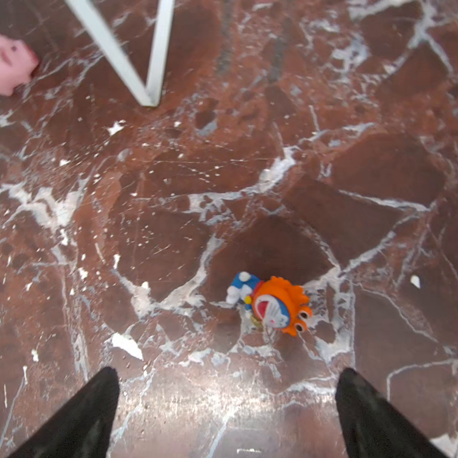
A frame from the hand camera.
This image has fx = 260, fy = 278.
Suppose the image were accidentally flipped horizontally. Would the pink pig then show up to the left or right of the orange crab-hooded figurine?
right

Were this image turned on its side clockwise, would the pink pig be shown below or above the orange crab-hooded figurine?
above

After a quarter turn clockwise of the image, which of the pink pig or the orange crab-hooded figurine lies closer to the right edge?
the pink pig

